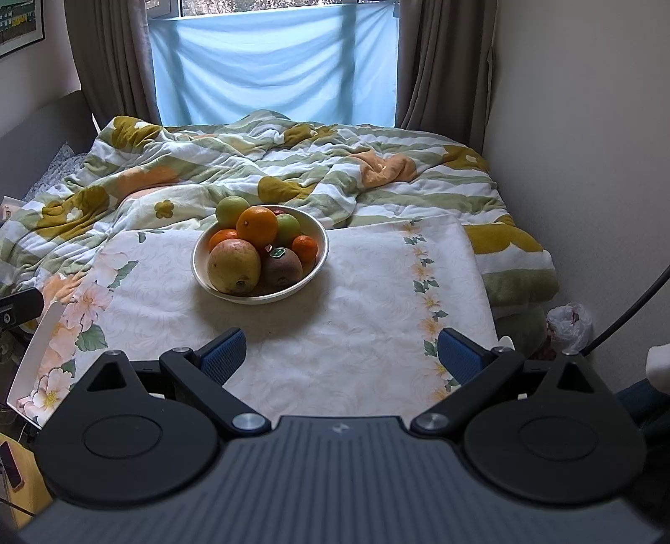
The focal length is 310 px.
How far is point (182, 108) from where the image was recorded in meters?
1.412

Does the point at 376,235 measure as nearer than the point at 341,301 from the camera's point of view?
No

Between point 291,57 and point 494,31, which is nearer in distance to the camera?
point 494,31

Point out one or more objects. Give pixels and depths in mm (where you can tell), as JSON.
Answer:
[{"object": "brown kiwi", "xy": [282, 268], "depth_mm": 375}, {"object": "large yellowish pear-like fruit", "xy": [233, 266], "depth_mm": 341}, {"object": "rumpled bed", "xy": [293, 168], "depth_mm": 1006}, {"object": "orange", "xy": [256, 227], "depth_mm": 381}, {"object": "cream bowl", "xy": [260, 293]}, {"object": "worktop", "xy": [356, 285], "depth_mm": 412}]

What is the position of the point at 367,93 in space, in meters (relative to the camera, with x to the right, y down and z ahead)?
(0.141, -0.823, 1.410)

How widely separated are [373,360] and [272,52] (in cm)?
148.1

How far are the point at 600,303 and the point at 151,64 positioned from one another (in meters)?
1.969

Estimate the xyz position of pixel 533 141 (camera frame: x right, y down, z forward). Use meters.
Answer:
(0.663, -0.394, 0.861)

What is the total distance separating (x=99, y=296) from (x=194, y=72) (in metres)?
1.414

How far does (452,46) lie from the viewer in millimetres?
1066

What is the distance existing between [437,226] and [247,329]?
1.099 ft

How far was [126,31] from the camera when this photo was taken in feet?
2.965

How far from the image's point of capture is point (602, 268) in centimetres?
57.0

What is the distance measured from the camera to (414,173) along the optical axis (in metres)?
0.969

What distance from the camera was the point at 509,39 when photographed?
85.9cm

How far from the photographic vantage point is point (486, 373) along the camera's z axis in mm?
75

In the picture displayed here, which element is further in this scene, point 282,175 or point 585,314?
point 282,175

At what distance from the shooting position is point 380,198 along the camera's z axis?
89.6 centimetres
